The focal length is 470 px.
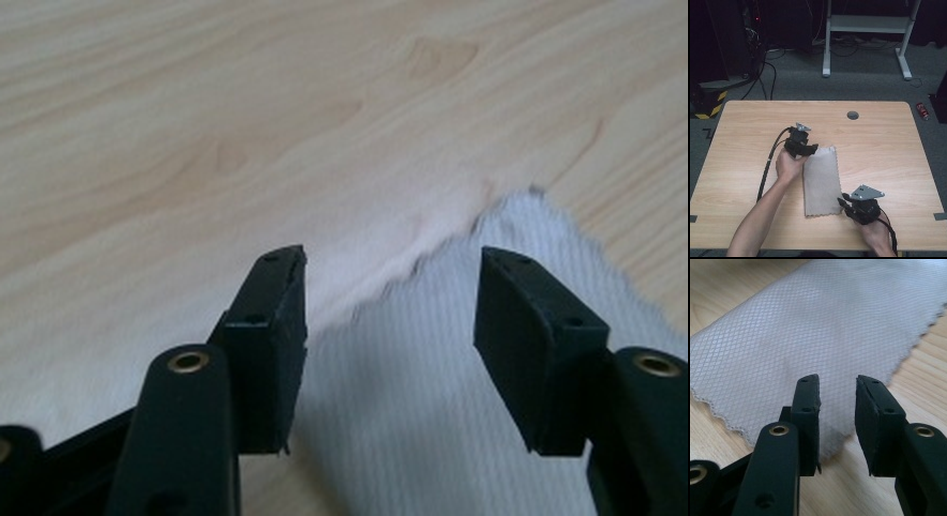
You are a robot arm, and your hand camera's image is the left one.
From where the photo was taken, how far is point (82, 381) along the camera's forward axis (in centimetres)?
13.5

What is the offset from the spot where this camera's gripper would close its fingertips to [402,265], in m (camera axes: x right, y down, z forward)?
(0.010, -0.005, 0.045)

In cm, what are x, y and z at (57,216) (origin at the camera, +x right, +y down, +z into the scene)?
(-9.8, -1.4, 15.9)

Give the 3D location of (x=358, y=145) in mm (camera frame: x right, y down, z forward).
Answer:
(5, -44, 182)

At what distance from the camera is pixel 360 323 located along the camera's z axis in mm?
148

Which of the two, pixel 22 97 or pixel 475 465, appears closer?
pixel 475 465

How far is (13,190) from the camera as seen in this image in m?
0.163

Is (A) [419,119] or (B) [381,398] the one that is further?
(A) [419,119]

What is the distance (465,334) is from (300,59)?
0.446 feet

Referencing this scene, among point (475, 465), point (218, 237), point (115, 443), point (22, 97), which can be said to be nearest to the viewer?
point (115, 443)

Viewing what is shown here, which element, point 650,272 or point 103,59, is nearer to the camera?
point 650,272

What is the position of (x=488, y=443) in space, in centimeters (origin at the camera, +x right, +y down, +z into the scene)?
(4.2, 5.4, 13.4)

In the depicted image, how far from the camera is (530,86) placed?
20.4cm

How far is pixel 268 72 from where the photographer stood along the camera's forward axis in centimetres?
19.7

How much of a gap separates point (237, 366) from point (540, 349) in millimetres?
49

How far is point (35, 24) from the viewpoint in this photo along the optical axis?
0.201 m

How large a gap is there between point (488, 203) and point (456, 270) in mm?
32

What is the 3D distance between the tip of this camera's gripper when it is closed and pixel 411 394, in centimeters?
4.3

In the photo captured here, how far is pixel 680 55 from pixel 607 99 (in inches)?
2.22

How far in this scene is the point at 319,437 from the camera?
132 millimetres

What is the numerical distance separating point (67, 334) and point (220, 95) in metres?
0.107

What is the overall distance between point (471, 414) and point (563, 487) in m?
0.031

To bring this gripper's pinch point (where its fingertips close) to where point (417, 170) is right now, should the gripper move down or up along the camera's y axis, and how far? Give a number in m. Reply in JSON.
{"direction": "up", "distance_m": 0.041}

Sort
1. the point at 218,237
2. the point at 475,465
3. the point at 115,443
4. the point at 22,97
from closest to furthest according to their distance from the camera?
1. the point at 115,443
2. the point at 475,465
3. the point at 218,237
4. the point at 22,97

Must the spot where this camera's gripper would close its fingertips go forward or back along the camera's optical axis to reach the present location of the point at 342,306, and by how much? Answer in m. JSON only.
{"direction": "forward", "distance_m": 0.037}

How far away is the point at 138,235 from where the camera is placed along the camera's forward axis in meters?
0.158

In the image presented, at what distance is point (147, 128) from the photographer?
17.9 cm
